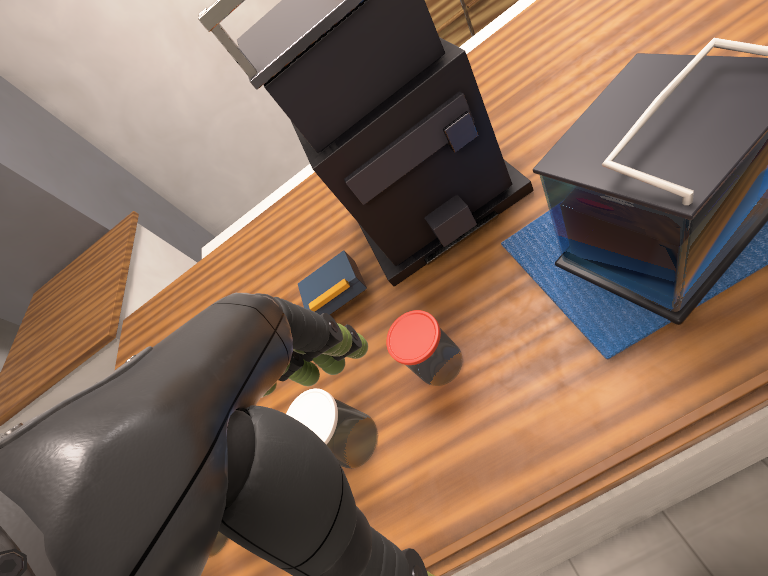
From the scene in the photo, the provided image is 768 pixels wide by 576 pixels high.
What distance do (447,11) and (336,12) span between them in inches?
75.04

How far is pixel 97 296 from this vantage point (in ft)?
5.394

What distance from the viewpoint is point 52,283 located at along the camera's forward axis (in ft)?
6.686

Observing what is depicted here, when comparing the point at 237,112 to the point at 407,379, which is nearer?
the point at 407,379

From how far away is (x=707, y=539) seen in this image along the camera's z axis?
1.044 metres

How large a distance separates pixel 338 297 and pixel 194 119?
2371mm

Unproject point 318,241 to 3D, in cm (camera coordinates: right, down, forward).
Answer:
(-18.5, -13.2, 110.1)

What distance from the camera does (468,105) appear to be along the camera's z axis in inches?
25.96

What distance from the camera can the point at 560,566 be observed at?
1162 millimetres

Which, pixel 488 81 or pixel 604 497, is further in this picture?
pixel 488 81

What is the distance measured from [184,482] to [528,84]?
1.159 metres

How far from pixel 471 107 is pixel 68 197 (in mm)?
2126

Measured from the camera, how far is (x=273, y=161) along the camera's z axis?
294.8cm

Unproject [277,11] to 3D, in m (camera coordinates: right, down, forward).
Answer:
(-0.185, -0.481, 0.676)

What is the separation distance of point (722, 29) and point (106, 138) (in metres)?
3.028

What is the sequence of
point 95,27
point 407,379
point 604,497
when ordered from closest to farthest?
point 604,497 < point 407,379 < point 95,27

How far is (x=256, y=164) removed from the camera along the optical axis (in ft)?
9.582

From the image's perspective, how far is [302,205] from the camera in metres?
1.243

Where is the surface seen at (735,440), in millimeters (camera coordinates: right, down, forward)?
(539, 234, 596)

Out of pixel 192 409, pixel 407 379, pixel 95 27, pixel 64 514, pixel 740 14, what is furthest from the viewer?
pixel 95 27

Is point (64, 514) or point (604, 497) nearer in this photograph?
point (64, 514)

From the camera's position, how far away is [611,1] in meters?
1.006

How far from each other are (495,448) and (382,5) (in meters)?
0.669
